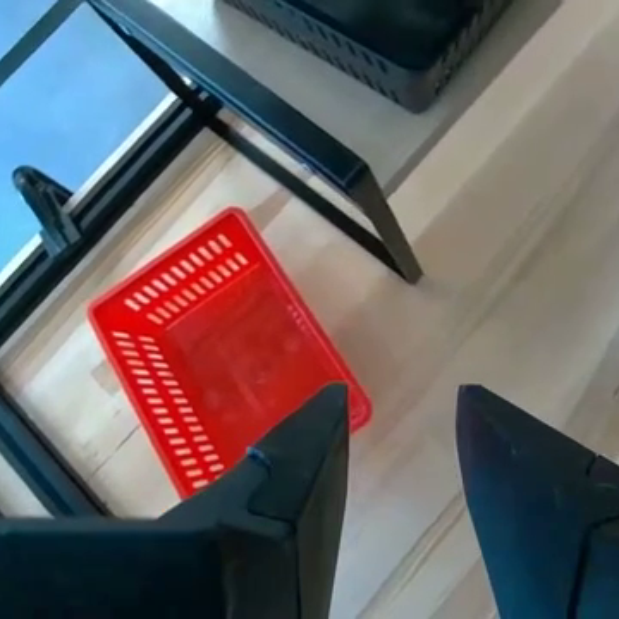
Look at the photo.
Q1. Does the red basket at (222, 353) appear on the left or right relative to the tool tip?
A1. Left, judging by the image.

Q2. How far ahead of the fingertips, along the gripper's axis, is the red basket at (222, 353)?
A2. The red basket at (222, 353) is 0.25 m ahead.

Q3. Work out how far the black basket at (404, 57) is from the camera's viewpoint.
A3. Close to 0.19 m.

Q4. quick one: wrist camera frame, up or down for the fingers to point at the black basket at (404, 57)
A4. Up, in its own frame.

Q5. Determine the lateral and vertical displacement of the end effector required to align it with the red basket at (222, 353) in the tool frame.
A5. Shift 0.10 m left and 0.10 m down.

